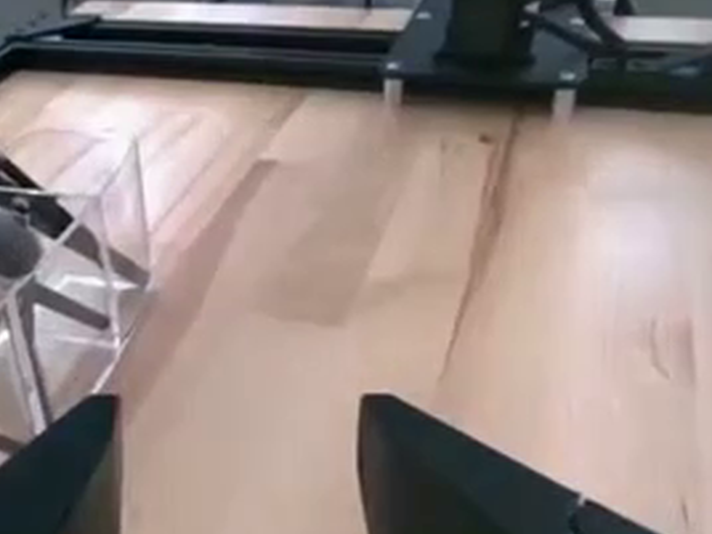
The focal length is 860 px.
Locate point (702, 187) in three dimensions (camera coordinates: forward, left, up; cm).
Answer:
(50.1, -17.7, 4.1)

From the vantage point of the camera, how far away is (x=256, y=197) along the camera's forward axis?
48.8 cm

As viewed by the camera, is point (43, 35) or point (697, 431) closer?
point (697, 431)

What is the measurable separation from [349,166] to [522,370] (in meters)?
0.195

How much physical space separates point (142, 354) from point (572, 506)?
1.015ft

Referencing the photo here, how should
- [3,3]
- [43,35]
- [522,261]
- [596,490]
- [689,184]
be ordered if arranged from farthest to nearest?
[3,3], [43,35], [689,184], [522,261], [596,490]

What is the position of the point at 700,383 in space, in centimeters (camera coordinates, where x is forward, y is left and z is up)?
(36.7, -12.9, -4.6)

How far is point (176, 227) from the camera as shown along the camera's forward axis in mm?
461

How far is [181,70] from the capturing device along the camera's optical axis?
0.646 m

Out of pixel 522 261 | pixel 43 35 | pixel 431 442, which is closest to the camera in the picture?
pixel 431 442

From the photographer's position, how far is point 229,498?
303 millimetres

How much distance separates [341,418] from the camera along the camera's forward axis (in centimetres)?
34.1

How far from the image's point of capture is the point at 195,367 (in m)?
0.362

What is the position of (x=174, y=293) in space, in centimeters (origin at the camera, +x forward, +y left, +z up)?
(40.8, 8.8, -1.3)

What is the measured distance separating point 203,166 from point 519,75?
0.689 ft

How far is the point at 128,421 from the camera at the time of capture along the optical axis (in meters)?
0.333

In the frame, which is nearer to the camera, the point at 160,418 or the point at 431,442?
the point at 431,442

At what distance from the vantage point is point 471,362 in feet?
1.223

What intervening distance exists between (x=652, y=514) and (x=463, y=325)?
0.373 feet

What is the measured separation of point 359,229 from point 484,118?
0.158 m

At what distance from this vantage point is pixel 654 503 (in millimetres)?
314

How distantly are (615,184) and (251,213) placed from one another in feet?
0.644

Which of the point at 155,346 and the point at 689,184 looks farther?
the point at 689,184
